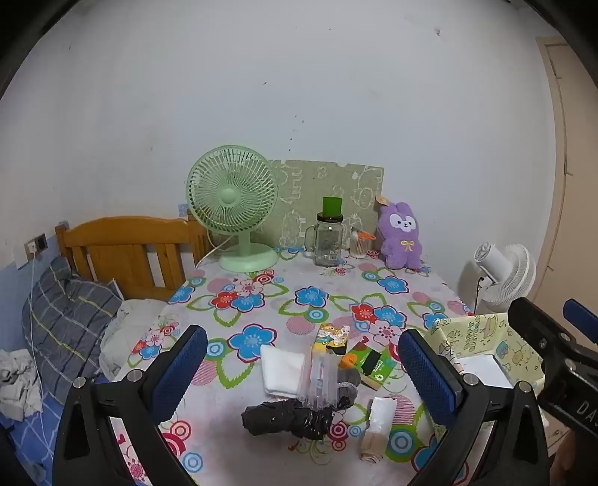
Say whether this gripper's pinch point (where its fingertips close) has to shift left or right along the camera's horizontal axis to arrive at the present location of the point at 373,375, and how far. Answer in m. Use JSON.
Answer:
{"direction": "right", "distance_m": 0.099}

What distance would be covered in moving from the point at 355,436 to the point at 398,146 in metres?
0.75

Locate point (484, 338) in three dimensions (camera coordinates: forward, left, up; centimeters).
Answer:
(27.9, -30.6, -12.8)

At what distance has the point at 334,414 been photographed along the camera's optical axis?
0.813ft

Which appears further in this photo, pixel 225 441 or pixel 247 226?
pixel 247 226

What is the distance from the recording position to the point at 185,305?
17.55 inches

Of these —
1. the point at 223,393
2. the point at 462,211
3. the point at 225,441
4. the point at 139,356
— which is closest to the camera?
the point at 225,441

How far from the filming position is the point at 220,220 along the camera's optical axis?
19.71 inches

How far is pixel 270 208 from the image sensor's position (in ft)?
1.72

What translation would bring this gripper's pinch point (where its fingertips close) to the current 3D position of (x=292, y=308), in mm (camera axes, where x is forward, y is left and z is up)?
(329, 18, -61)

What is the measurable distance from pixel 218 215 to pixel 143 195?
1.456 ft

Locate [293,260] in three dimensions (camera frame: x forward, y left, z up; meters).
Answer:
(0.675, 0.024, 0.004)

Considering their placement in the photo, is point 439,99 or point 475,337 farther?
point 439,99

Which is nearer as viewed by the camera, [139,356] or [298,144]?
[139,356]

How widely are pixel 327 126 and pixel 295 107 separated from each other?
0.12m

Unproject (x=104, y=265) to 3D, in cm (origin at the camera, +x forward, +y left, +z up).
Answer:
(74.9, 88.1, -1.8)

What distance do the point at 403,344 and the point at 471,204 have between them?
2.921 ft

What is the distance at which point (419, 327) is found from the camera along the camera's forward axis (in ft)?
1.32

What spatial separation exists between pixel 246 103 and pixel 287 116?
0.446 ft

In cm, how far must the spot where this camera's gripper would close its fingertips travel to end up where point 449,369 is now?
8.5

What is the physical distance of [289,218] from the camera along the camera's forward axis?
0.73m

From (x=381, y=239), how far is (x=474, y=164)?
19.57 inches

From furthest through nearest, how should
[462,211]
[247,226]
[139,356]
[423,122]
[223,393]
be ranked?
[462,211] → [423,122] → [247,226] → [139,356] → [223,393]

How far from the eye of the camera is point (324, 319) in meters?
0.43

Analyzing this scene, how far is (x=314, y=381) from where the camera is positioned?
0.788 feet

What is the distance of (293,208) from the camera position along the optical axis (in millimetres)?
718

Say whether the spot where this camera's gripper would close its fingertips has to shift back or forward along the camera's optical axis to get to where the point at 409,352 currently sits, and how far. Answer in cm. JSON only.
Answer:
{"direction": "back", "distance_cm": 3.4}
